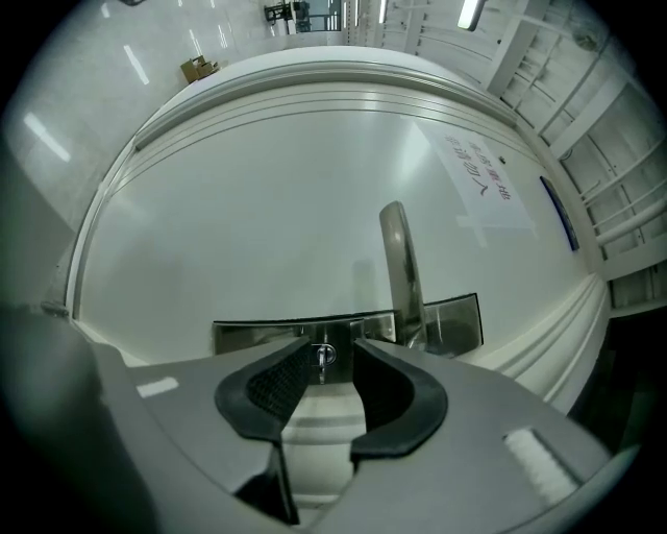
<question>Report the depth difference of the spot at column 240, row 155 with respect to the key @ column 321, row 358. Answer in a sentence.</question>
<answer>My estimate is 0.098 meters.</answer>
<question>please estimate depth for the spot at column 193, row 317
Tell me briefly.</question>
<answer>0.153 meters or so.</answer>
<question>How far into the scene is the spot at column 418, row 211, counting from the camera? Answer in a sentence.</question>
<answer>I'd estimate 0.199 meters.</answer>
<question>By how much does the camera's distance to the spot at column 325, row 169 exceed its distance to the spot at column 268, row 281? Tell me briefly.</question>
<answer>Something like 0.050 meters.</answer>
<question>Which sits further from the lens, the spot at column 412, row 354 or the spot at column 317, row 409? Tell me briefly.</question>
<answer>Looks like the spot at column 317, row 409.</answer>
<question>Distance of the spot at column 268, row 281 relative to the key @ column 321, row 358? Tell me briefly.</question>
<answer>0.099 meters</answer>
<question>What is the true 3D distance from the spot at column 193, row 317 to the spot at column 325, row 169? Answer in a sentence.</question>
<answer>I get 0.275 meters.</answer>
